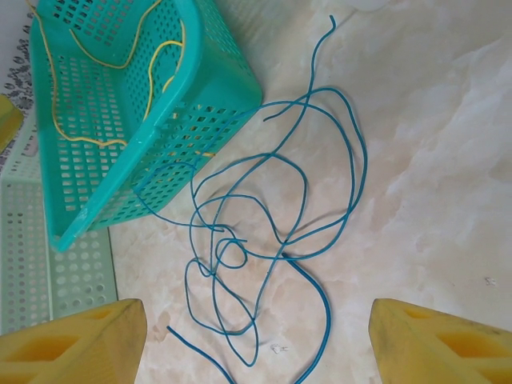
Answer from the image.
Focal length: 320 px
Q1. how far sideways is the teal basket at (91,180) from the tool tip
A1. 18.4 centimeters left

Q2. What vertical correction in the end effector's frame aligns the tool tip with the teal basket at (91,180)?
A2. 6.5 centimeters down

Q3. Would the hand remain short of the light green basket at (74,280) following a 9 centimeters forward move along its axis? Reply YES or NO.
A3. YES

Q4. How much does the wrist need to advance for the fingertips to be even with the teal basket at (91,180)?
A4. 25.6 centimeters

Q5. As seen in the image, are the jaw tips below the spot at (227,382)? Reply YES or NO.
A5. NO

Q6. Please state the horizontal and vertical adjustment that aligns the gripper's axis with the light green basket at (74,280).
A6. 22.5 centimeters left, then 19.0 centimeters down

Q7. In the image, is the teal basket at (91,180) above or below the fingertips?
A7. above

